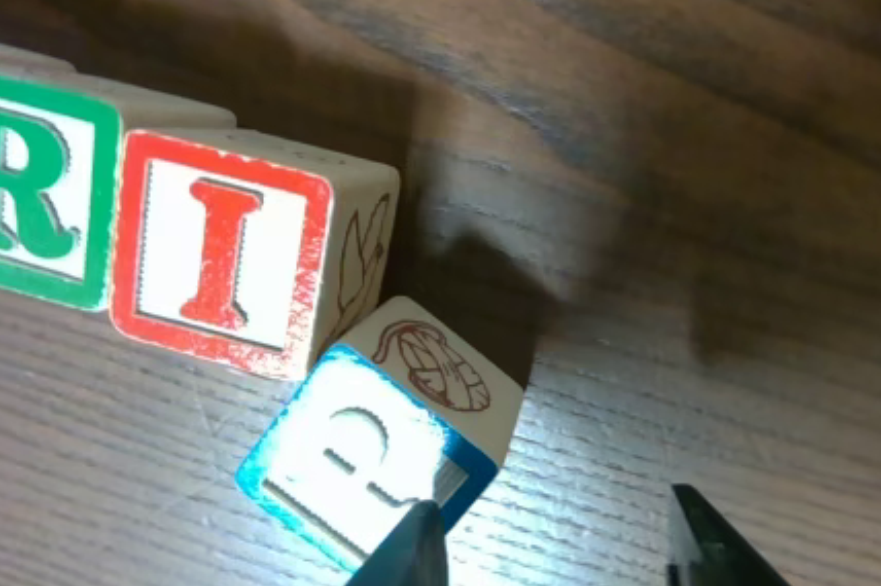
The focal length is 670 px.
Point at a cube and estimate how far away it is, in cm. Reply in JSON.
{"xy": [385, 441], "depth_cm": 9.5}
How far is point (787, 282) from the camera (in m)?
0.11
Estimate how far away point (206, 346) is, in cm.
9.4
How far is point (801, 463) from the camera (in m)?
0.12
